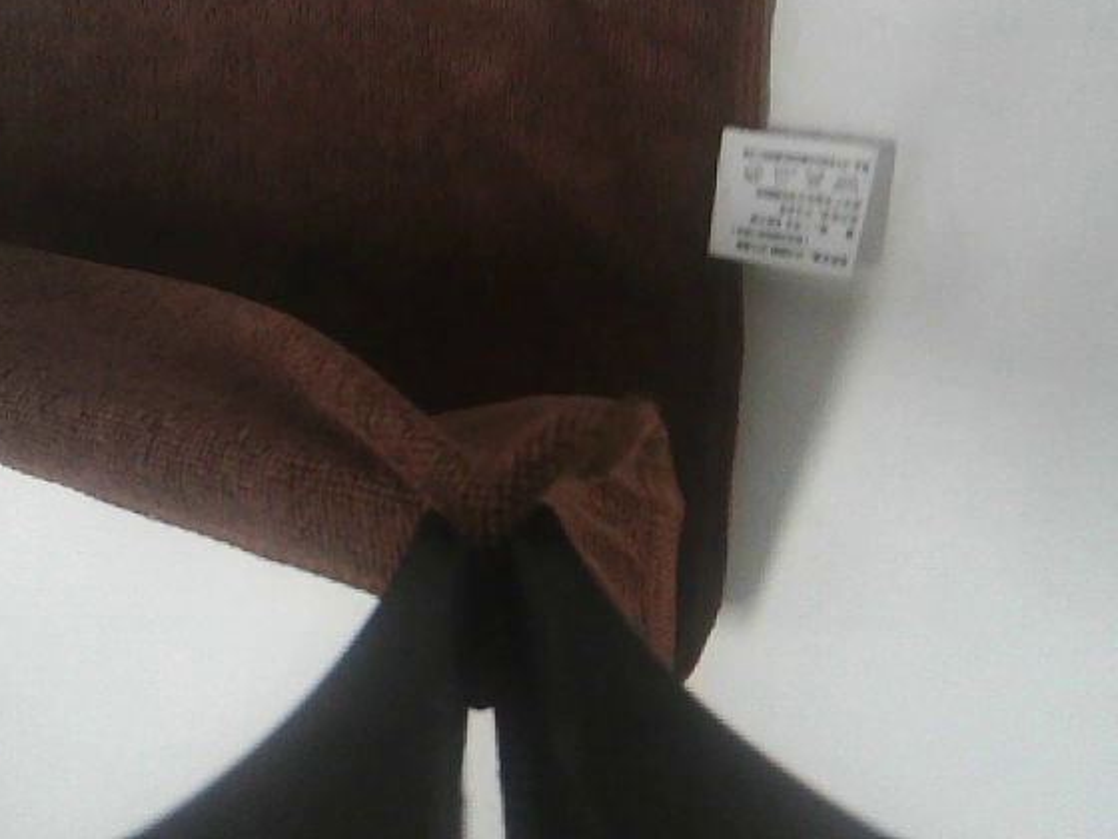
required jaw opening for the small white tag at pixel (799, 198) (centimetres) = 3.3
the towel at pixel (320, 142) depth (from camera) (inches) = 9.9
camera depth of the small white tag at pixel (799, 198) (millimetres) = 205
